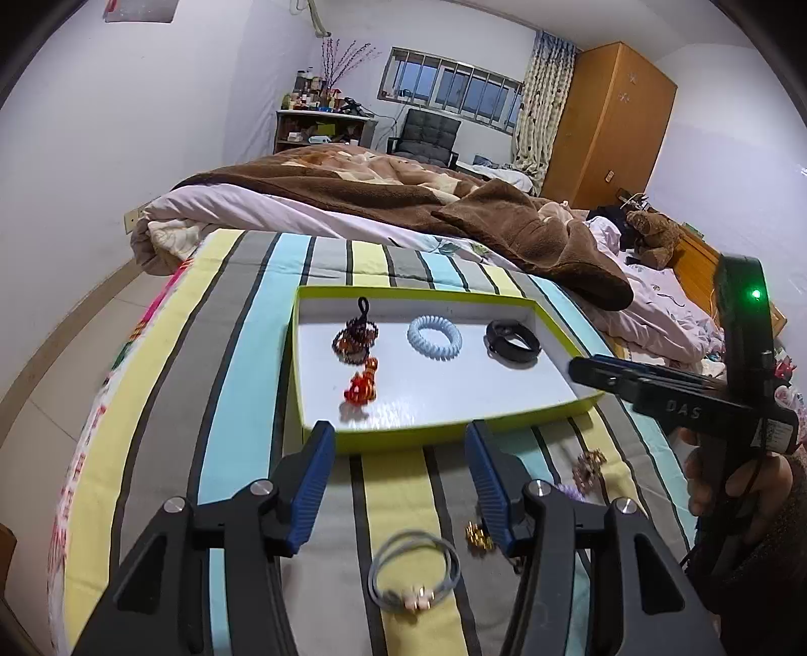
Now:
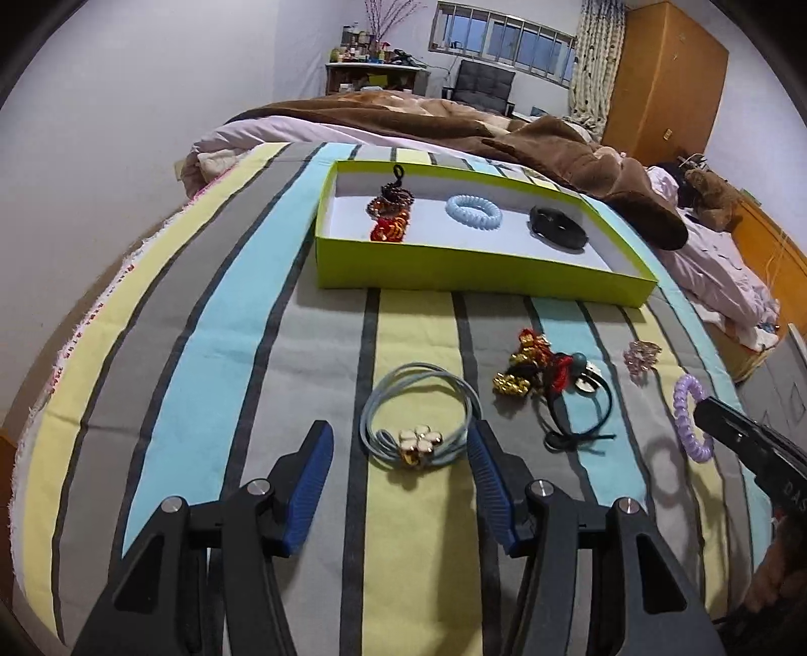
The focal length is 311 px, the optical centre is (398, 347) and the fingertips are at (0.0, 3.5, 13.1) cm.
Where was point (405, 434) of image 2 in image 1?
[407, 593]
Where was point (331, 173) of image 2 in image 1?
[294, 301]
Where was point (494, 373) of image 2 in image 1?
[465, 523]
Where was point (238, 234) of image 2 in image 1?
[209, 381]
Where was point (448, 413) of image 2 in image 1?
[434, 567]
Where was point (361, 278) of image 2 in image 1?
[344, 449]
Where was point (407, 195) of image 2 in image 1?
[372, 329]
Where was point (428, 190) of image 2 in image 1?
[389, 311]
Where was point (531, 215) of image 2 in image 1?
[489, 332]
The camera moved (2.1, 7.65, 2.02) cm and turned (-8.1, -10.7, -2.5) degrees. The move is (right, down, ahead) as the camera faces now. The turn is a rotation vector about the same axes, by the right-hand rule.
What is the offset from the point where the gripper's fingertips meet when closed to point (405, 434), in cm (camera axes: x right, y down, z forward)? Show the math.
Match in image 1: (407, 593)
Lens distortion: too large to triangulate
Estimated depth: about 11.9 cm
Right of the camera = (x - centre x) * depth / focal length = (405 - 398) * 11.9 / 311 = 0.3 cm
Down from the camera = (y - centre y) * depth / focal length = (434 - 347) * 11.9 / 311 = 3.3 cm
Offset = (right, down, depth) - fingertips = (0.3, 3.3, 11.9) - (0.0, 3.5, 13.1) = (0.3, -0.2, -1.2) cm
Between the fingers? yes
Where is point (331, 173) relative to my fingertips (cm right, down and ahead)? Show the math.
Match in image 1: (294, 301)
Lens distortion: too large to triangulate
Estimated depth: about 22.6 cm
Right of the camera: about -5.6 cm
Down from the camera: about -14.5 cm
Offset = (right, down, depth) - fingertips = (-5.6, -14.5, 22.6) - (0.0, 3.5, 13.1) = (-5.6, -18.0, 9.5) cm
Between the fingers? no
